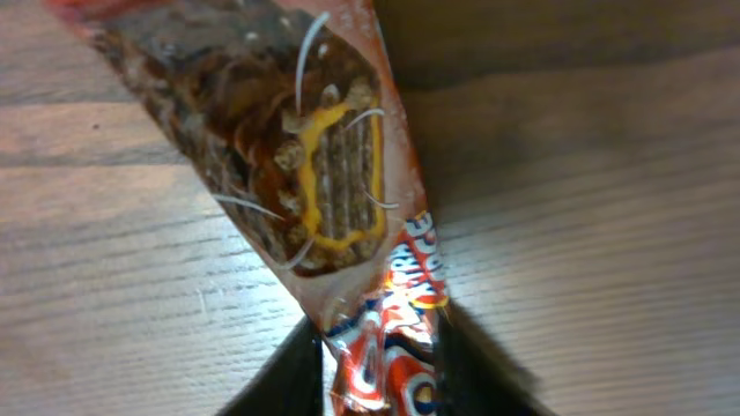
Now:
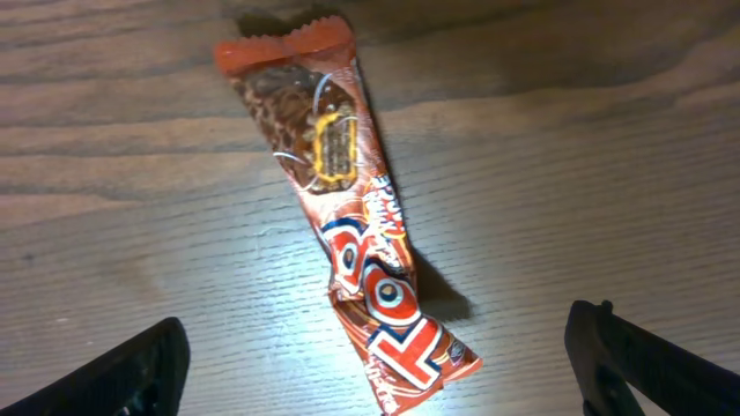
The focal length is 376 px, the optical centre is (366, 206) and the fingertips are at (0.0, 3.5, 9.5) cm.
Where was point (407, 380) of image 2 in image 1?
out of view
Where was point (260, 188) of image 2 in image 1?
[198, 224]
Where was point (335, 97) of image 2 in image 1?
[340, 70]
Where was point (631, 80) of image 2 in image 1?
out of view
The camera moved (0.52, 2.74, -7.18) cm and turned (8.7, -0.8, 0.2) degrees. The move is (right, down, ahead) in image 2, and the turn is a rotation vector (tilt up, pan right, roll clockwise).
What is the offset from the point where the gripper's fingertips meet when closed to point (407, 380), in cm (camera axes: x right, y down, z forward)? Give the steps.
Same point in image 1: out of view, so can't triangulate
Estimated depth: about 15.9 cm
Right of the camera = (x - centre x) * depth / focal length = (407 - 366) * 15.9 / 376 = 1.7 cm
Down from the camera = (y - centre y) * depth / focal length = (380 - 206) * 15.9 / 376 = 7.4 cm
From the fingertips = (right, down, depth) - fingertips = (1.7, 7.4, 15.9) - (0.0, 3.5, 9.5) = (1.7, 3.9, 6.4) cm
Between the fingers? no
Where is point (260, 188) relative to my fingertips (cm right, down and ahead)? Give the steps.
Same point in image 1: (198, 224)
Lens distortion: small
Without the rotation = (198, 224) rotated by (-8.7, 0.8, -0.2) degrees = (201, 282)
Parallax in y = 282 - 188 = 94 px
Pixels from centre = 282 - 206 = 76 px
Depth = (focal length * move down - pixels from centre * move ahead) / parallax = (376 * 2.74 - 76 * (-7.18)) / 94 = (1030.24 - (-545.68)) / 94 = 1575.92 / 94 = 16.8 cm
Right of the camera = (x - centre x) * depth / focal length = (260 - 366) * 16.8 / 376 = -4.7 cm
Down from the camera = (y - centre y) * depth / focal length = (188 - 206) * 16.8 / 376 = -0.8 cm
From the fingertips = (right, down, depth) - fingertips = (-4.7, -0.8, 16.8) - (0.0, 3.5, 9.5) = (-4.7, -4.3, 7.3) cm
Between the fingers? no
